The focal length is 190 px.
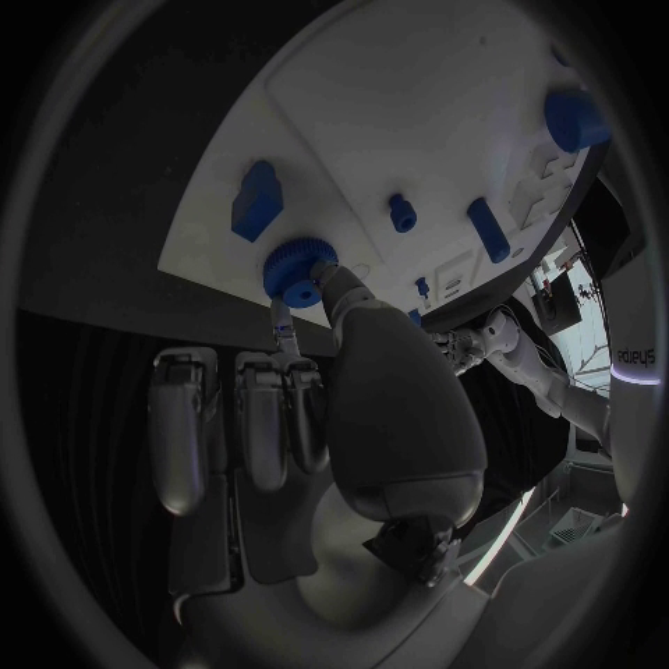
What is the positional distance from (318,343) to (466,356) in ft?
1.13

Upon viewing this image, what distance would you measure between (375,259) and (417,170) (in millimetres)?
86

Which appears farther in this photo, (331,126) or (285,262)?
(285,262)

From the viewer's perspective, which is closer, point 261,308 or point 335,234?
point 335,234

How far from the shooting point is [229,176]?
0.07 metres

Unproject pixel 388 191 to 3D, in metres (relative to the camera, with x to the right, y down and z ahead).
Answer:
(0.030, -0.060, 0.085)

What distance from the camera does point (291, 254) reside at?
114mm

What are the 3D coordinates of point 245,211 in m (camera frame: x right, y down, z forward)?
(-0.033, -0.039, 0.063)

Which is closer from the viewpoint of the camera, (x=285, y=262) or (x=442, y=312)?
(x=285, y=262)

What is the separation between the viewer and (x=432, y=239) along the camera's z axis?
127mm

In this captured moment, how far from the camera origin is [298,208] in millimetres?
98

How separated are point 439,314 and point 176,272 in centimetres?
48.0

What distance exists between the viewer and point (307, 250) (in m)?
0.12

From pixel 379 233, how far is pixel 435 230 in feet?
0.16

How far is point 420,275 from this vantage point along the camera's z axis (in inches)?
8.13

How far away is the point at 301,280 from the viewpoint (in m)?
0.13

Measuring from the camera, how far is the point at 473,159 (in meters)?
0.07
